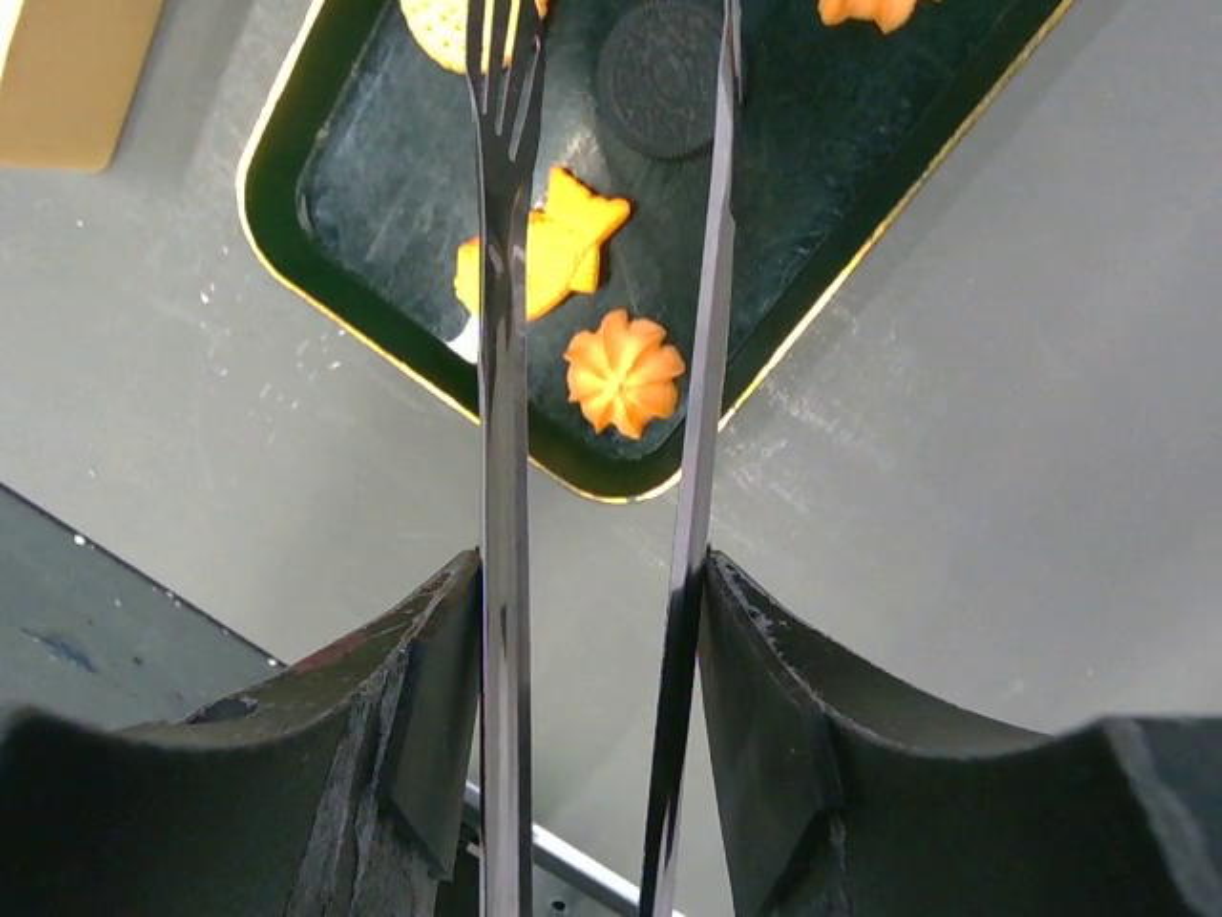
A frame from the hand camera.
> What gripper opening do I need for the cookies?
Something like 4.0 centimeters.
